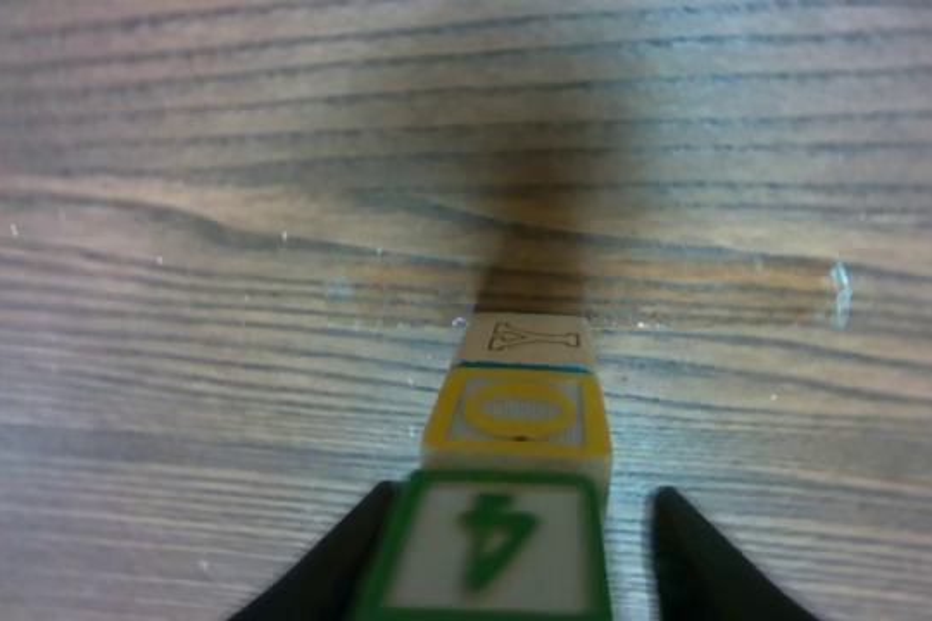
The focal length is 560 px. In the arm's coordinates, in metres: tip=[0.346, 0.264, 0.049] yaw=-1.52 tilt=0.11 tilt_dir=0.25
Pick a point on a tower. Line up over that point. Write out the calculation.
Tower: pixel (520, 416)
Going straight down, the gripper lands at: (549, 374)
Offset right in the image ≈ -0.004 m
Offset up in the image ≈ 0.015 m (measured parallel to the ground, though from here the point appears below the landing spot)
Image right, in the arm's axes = (cos(yaw), sin(yaw)) = (cos(-1.52), sin(-1.52)) = (0.051, -0.999)
Image up, in the arm's axes = (-sin(yaw), cos(yaw)) = (0.999, 0.051)
Move = offset right * image right + offset up * image up = -0.004 * (0.051, -0.999) + 0.015 * (0.999, 0.051) = (0.015, 0.005) m
Target = tip + move = (0.346, 0.264) + (0.015, 0.005) = (0.361, 0.269) m
Distance to move = sqrt(0.015^2 + 0.005^2) = 0.016 m
Lined up before moving (within 0.02 m)? 0.016 < 0.02, so yes
